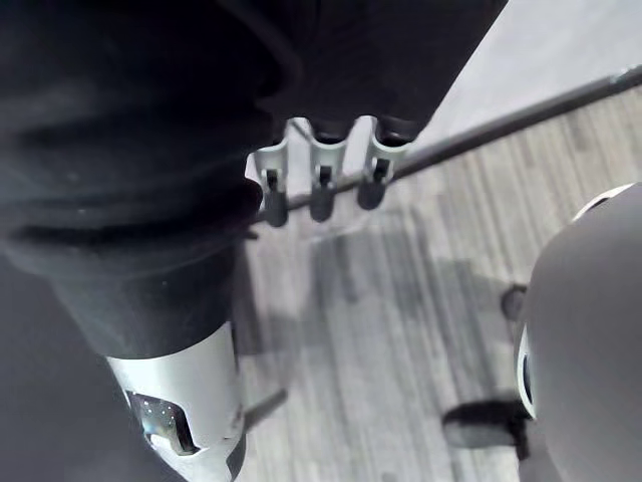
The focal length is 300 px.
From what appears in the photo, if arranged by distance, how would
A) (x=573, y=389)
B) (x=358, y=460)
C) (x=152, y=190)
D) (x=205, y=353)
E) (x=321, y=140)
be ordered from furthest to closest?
(x=358, y=460) → (x=573, y=389) → (x=321, y=140) → (x=205, y=353) → (x=152, y=190)

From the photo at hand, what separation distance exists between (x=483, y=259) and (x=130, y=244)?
63.2 centimetres

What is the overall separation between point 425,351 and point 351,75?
2.047 feet

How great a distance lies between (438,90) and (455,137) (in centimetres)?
57.4

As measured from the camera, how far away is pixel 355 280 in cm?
66.9

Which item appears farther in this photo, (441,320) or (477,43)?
(441,320)

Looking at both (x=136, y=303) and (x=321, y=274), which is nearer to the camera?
(x=136, y=303)

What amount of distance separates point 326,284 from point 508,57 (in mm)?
499

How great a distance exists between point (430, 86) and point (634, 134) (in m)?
0.70

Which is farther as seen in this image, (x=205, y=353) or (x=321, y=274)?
(x=321, y=274)

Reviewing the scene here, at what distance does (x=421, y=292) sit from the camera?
613mm

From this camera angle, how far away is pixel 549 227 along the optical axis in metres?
0.54

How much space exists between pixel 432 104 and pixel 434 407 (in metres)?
0.64

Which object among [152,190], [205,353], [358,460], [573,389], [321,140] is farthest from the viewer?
[358,460]

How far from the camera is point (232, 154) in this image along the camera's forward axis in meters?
0.06

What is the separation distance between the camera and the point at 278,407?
0.71 meters

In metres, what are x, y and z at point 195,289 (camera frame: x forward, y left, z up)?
(0.061, 0.024, -0.008)

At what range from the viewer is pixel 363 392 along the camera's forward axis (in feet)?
2.09

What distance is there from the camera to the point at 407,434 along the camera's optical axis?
594 mm

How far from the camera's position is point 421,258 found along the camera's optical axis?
619 mm

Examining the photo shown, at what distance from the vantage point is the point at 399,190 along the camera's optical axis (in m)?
0.65

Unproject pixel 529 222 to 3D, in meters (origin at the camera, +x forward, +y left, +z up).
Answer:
(0.553, -0.393, 0.054)

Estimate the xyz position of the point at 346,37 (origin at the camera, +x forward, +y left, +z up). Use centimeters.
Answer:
(5.2, -0.6, 3.7)
